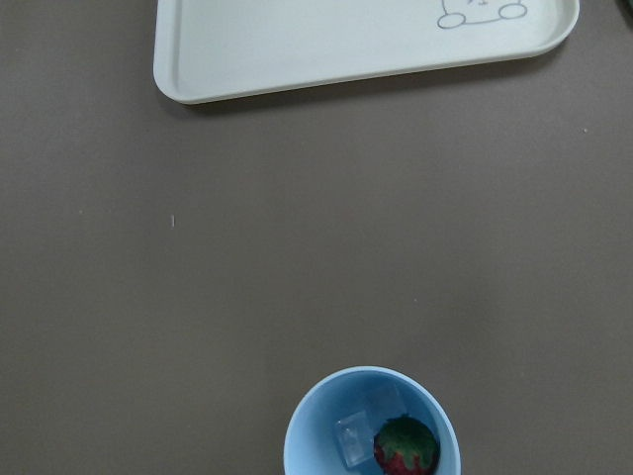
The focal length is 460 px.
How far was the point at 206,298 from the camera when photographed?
320mm

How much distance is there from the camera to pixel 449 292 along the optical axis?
28.6 centimetres

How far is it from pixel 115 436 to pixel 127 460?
0.059 ft

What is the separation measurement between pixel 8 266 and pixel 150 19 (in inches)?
9.21

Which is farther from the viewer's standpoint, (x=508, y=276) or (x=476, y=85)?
(x=476, y=85)

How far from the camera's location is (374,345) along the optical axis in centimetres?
28.9

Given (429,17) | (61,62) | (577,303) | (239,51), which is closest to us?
(577,303)

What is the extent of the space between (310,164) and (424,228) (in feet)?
0.302

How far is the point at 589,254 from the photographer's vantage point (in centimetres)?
27.3

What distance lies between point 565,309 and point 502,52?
16.9 centimetres

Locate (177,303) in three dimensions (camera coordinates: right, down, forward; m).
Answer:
(-0.099, 0.048, 0.324)

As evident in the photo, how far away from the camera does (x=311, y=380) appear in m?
0.292

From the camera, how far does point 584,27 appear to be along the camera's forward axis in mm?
304

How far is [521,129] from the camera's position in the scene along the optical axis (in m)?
0.298

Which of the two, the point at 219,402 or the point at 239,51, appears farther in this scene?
the point at 239,51

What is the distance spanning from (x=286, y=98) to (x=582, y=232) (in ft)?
0.718

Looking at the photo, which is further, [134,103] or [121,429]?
[134,103]

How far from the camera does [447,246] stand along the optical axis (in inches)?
11.51

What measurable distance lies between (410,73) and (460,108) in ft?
0.144

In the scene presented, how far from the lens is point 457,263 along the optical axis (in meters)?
0.289

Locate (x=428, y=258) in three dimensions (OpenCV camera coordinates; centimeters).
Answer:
(7.1, 1.5, 29.3)

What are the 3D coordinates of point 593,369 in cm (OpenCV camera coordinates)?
(15.7, 7.6, 26.0)

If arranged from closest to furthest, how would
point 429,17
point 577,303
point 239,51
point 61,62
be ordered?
point 577,303
point 429,17
point 239,51
point 61,62
